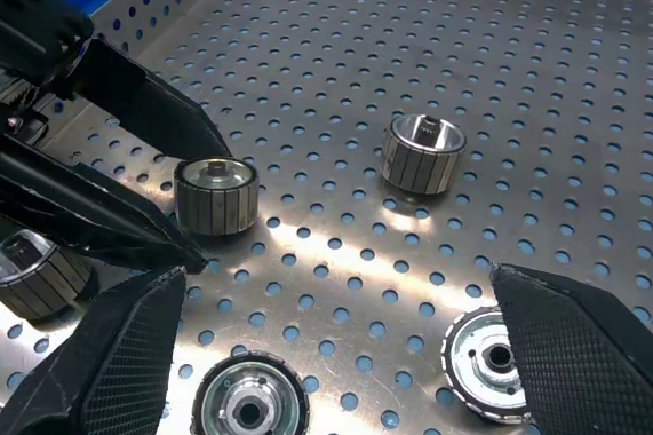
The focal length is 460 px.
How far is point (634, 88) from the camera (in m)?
0.270
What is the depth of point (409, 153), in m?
0.207
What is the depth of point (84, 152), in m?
0.256
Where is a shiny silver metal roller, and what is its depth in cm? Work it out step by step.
Pixel: (423, 148)
Edge pixels: (409, 191), (431, 117)
Size in the image = sqrt((431 - 409)^2 + (191 - 117)^2) = 77 px
True size ≈ 3.7 cm
Distance = focal length * true size / size in the image = 460 * 3.7 / 77 = 22.1 cm
